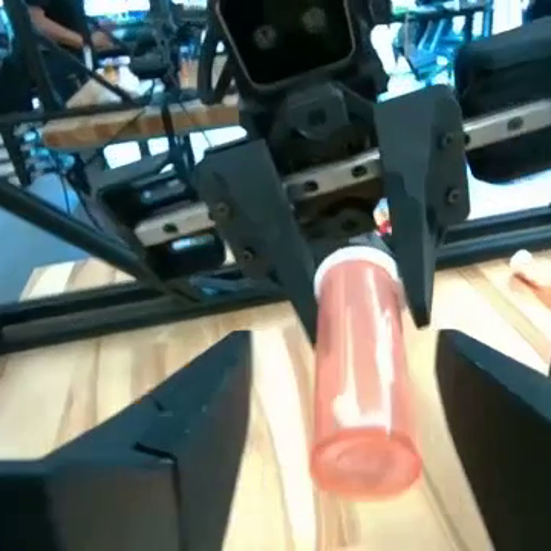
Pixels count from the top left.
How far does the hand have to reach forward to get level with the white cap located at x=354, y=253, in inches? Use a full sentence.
Looking down the gripper's axis, the fingertips are behind the white cap located at x=354, y=253 by 1.4 inches.
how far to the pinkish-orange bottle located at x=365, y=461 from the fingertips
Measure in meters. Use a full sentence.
From the end effector fingertips to the pinkish-orange bottle located at x=365, y=461 it is 0.024 meters.
